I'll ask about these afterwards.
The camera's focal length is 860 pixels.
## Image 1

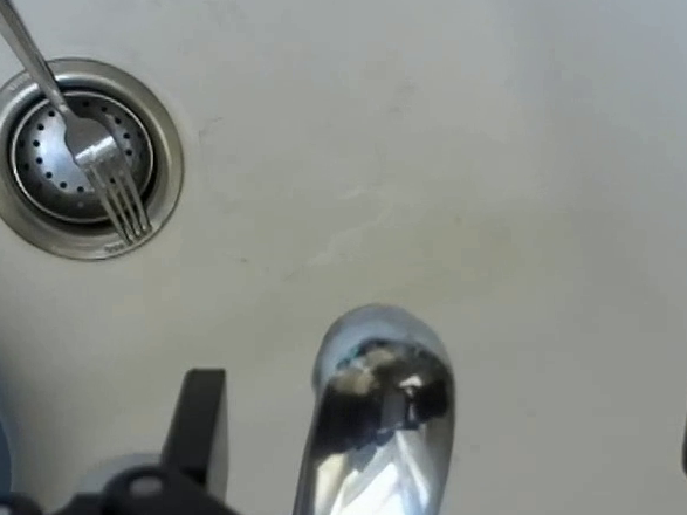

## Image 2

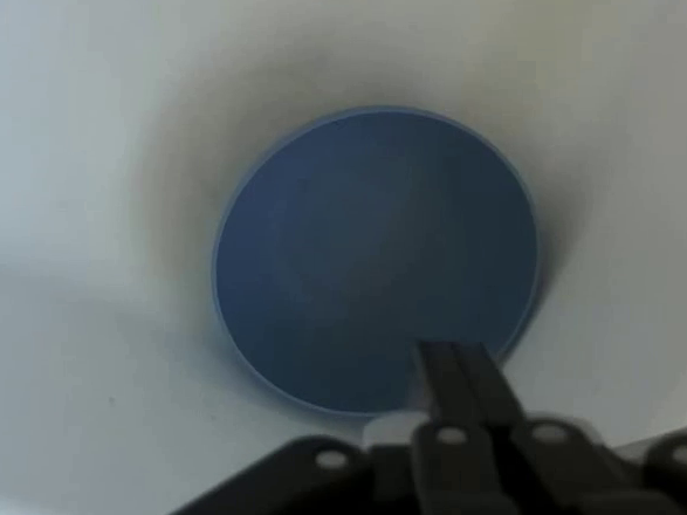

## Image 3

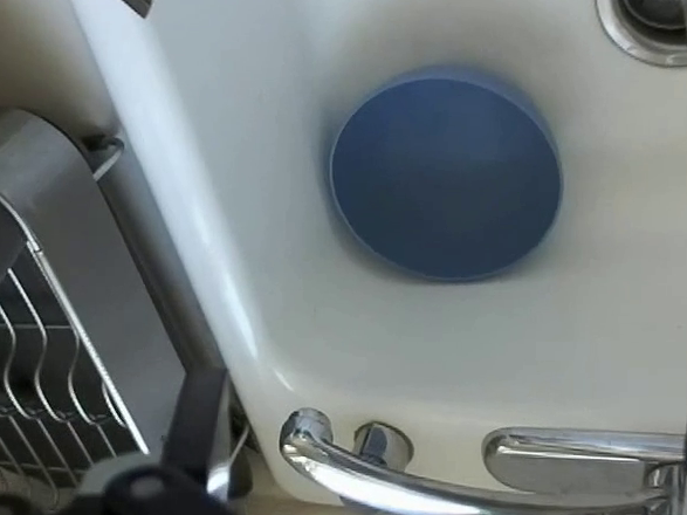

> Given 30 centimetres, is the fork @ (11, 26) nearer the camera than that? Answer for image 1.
No
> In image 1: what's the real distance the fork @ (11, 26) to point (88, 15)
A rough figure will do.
~4 centimetres
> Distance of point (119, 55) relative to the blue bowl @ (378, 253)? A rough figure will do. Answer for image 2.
Somewhere around 18 centimetres.
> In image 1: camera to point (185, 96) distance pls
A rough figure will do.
About 48 centimetres.
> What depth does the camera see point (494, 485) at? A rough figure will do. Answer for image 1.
Its depth is about 54 centimetres.
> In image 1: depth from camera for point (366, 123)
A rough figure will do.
The camera is 49 centimetres from point (366, 123).
